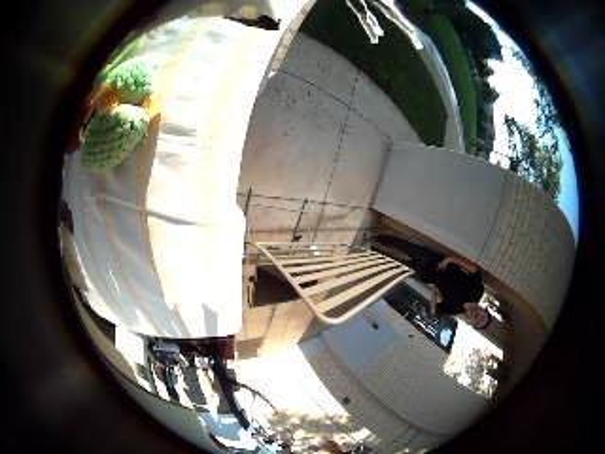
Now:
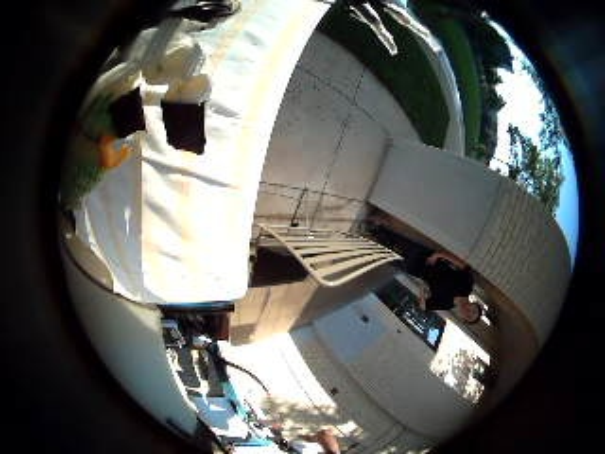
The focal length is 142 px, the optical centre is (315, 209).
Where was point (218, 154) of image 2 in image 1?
[177, 185]
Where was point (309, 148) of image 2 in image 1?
[307, 157]
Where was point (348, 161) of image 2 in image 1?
[349, 168]
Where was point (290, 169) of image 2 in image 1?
[288, 180]
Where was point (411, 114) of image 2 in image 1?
[409, 115]
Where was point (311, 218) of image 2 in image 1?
[313, 230]
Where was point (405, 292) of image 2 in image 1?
[416, 296]
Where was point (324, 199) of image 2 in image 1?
[326, 209]
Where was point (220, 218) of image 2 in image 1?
[194, 260]
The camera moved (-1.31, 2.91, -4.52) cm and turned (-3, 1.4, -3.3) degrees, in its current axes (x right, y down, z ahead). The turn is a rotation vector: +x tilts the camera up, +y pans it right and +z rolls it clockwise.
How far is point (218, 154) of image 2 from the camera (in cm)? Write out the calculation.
Same point in image 1: (177, 185)
Lens distortion: too large to triangulate
Depth ~ 13.1 cm
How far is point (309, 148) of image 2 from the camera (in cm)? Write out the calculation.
Same point in image 1: (307, 157)
Lens distortion: small
With the camera's turn undone = (307, 157) rotated by (3, -1.4, 3.3) degrees = (307, 148)
Shift in x = 307 - 309 = -2 px, too small to triangulate
Depth ~ 96.5 cm
